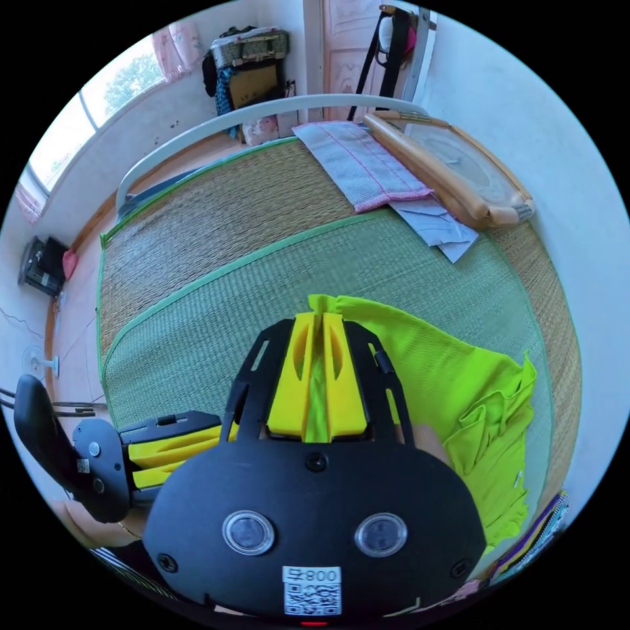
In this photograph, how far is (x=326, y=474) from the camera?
0.04 meters

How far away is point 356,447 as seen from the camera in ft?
0.16

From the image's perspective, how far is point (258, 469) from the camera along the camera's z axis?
42 mm

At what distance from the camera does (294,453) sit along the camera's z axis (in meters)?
0.05
